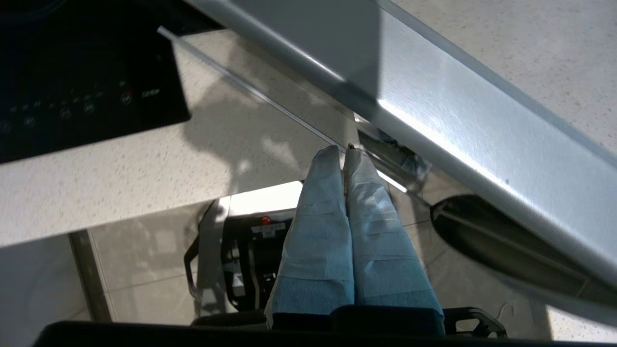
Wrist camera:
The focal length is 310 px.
Question: From this vantage point, how far off is the spot at (308,119) (centimeters)?
Answer: About 37.7 centimeters.

Question: Please tell me the depth of the spot at (177,60) as seen from the camera. Measure in centimeters.
Answer: About 37.1 centimeters.

Question: What's the depth of the spot at (52,313) in this frame (centimeters)?
Answer: About 106.7 centimeters.

Question: Depth-wise, the spot at (185,92) or the spot at (77,237): which comes first?
Answer: The spot at (185,92).

Question: The spot at (52,313) to the spot at (308,119), how far (centimeters)?
Answer: About 125.8 centimeters.

